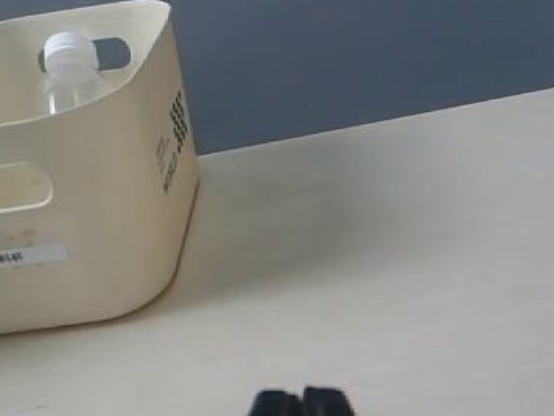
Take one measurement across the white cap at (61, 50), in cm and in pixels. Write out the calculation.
Real span ~ 3.9 cm
Edge pixels: (43, 51), (95, 50)
Apparent span = sqrt((95 - 43)**2 + (51 - 50)**2) = 52 px
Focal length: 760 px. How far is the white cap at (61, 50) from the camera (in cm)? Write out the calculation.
Distance from the camera = focal length * real span / apparent span = 760 * 3.9 / 52 = 57.0 cm
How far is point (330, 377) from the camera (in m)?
0.41
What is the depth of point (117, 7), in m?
0.61
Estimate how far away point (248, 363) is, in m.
0.43
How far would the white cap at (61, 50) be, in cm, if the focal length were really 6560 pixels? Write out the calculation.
Distance from the camera = focal length * real span / apparent span = 6560 * 3.9 / 52 = 492.0 cm
